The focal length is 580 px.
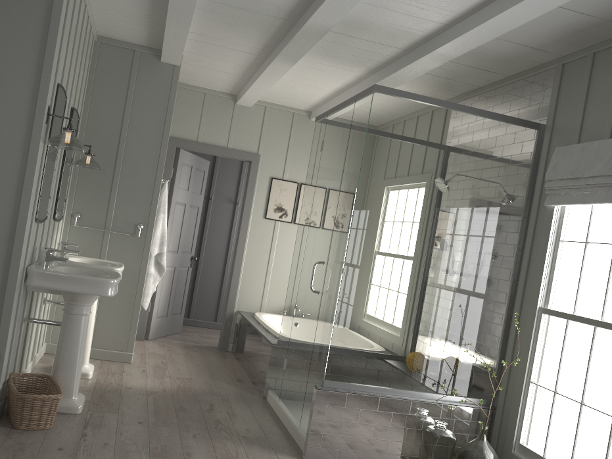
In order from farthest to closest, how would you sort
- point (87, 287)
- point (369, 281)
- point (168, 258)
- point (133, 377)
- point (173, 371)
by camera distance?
point (168, 258) > point (173, 371) > point (133, 377) > point (369, 281) > point (87, 287)

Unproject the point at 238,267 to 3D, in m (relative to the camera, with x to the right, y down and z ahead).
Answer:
(-0.74, 0.42, 6.33)

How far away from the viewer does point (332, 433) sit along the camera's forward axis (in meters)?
3.59

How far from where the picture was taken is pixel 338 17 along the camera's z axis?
3.53 meters

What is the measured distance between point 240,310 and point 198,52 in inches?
110

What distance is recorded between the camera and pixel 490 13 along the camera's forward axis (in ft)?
10.8

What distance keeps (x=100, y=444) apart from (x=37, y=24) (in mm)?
2394

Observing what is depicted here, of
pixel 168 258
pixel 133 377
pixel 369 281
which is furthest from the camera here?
pixel 168 258

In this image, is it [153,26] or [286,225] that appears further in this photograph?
[286,225]

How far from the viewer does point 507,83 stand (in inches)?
175

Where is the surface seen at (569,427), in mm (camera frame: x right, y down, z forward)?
(1455, 1099, 3315)

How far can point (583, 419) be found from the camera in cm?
323

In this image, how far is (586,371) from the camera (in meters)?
3.28

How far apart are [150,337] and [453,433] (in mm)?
3540

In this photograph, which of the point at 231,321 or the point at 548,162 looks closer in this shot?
the point at 548,162

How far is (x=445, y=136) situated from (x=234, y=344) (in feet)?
11.5

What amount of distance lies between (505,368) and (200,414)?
2.06 m

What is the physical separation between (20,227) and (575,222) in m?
3.25

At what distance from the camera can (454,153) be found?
383 centimetres

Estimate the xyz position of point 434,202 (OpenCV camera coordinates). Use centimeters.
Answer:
(82, -17, 380)

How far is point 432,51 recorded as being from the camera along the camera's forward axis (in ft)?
12.7

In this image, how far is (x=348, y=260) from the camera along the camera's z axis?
3.64 m

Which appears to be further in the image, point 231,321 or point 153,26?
point 231,321
